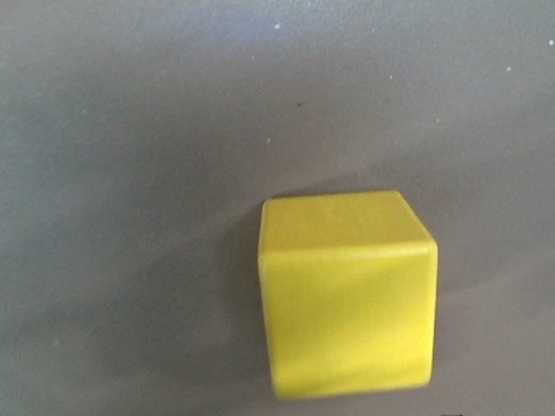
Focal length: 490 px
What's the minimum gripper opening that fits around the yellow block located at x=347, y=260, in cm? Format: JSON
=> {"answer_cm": 5.2}
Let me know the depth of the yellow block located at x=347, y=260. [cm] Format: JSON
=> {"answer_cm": 14.1}
